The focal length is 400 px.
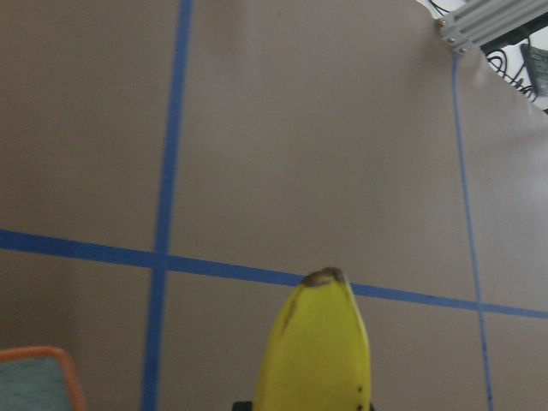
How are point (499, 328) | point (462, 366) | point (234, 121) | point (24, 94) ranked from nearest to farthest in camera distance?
1. point (24, 94)
2. point (234, 121)
3. point (462, 366)
4. point (499, 328)

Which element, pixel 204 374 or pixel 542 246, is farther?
pixel 542 246

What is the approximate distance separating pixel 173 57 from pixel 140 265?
0.155 meters

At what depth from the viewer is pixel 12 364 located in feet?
0.501

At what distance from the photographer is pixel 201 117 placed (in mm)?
301

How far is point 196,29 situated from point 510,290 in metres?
0.512

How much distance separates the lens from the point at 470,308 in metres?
0.470

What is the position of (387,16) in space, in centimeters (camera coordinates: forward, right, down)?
(49.1, 14.0, -23.6)

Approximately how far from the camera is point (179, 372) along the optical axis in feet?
0.827

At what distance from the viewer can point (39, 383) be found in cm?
15.7

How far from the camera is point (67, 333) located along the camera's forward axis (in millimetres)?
220

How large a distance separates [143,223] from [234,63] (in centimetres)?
15.7

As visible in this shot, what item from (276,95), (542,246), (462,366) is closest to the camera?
(276,95)

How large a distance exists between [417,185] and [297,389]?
36.5 centimetres

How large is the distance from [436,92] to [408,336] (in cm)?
32.2

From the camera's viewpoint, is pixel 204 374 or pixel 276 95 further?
pixel 276 95

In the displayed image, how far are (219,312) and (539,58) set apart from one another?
1273 mm

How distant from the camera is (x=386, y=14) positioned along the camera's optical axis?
490mm

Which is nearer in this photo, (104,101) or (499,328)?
(104,101)

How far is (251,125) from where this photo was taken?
328 millimetres

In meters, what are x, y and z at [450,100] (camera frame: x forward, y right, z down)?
(0.547, 0.243, -0.147)

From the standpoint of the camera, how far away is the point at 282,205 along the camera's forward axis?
0.331 m

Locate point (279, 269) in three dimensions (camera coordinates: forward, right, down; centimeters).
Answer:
(31.5, 0.4, 4.9)
